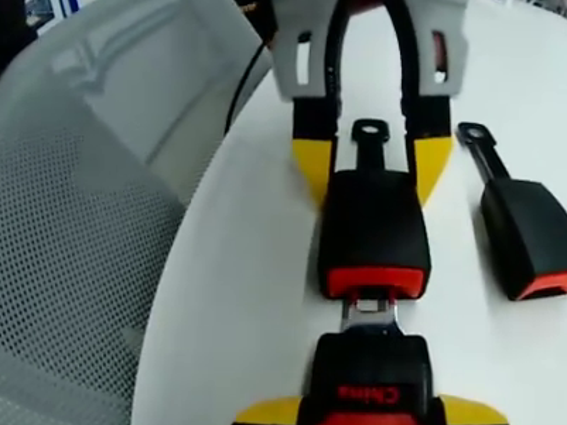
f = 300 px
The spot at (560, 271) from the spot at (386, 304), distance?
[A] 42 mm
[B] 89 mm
B
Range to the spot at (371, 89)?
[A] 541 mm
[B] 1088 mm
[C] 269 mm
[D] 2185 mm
C
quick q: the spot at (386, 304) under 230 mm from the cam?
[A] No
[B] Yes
B
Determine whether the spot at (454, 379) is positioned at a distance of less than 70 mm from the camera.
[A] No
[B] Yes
A
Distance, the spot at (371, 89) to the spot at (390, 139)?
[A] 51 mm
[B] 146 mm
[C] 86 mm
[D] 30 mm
C
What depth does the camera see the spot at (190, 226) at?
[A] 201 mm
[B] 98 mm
A
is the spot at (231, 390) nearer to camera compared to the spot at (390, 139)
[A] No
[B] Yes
B
